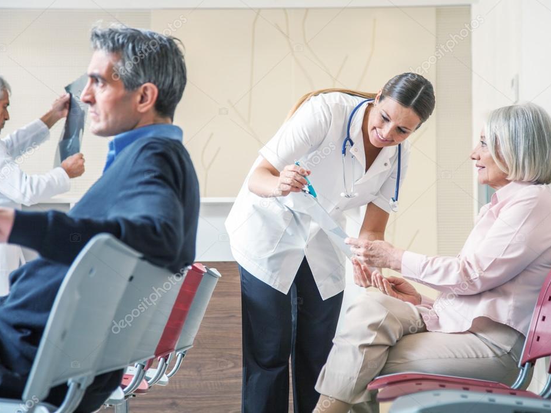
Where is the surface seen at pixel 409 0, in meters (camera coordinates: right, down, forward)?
(0.75, -1.16, 3.43)

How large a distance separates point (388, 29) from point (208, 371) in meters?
2.17

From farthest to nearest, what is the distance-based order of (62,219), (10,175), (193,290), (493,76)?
(493,76)
(10,175)
(193,290)
(62,219)

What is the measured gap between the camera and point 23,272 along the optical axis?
923mm

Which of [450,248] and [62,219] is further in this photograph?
[450,248]

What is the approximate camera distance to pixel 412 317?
1387mm

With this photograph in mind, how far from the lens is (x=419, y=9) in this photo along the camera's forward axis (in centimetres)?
344

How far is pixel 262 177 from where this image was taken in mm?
1614

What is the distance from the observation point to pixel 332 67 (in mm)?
3429

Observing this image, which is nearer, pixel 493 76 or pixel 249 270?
pixel 249 270

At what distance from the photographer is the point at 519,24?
2.33m

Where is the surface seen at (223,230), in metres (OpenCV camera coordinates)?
(-0.21, 0.10, 2.48)

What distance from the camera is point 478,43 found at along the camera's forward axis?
3286mm

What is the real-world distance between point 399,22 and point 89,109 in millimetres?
2752

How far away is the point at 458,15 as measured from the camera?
11.3 feet

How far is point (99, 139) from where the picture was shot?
3423mm

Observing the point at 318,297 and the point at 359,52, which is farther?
the point at 359,52

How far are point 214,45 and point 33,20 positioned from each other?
3.40ft

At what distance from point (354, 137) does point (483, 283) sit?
1.91 ft

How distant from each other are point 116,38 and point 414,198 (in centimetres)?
259

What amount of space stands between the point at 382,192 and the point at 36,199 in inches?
45.1

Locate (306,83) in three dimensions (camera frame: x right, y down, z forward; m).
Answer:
(0.17, -0.69, 3.42)

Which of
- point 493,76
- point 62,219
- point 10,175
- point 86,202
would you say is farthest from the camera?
point 493,76
